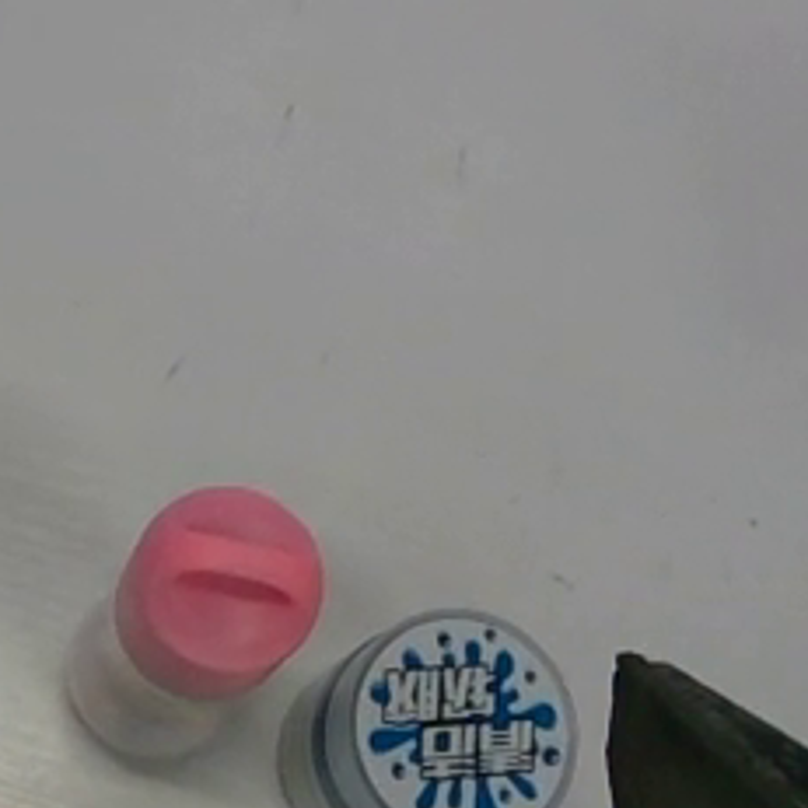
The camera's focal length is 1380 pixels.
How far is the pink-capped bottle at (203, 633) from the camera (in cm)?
29.2
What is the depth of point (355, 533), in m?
0.433
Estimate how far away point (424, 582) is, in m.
0.434
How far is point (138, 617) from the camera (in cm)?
28.9
